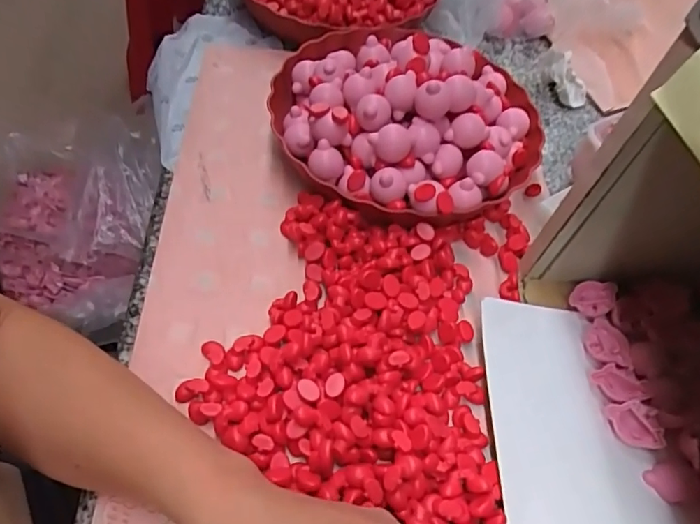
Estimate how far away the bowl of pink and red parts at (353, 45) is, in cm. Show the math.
Edges: (269, 124), (541, 126)
Physical span ≈ 23.8 cm
Span in the image = √((541 - 269)² + (126 - 124)²) = 272 px
Focal length ≈ 520 px
Distance = focal length · physical span / span in the image = 520 · 23.8 / 272 = 45.5 cm
